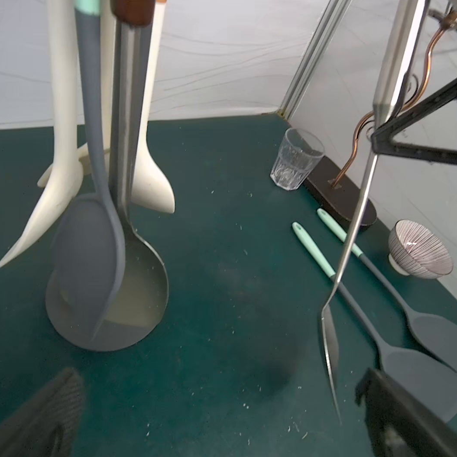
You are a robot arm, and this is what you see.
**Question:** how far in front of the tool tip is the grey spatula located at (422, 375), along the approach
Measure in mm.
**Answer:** 196mm

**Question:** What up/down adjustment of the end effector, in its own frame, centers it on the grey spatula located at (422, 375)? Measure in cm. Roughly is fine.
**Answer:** 26cm down

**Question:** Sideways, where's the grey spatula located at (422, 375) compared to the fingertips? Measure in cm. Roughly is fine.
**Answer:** 27cm to the right

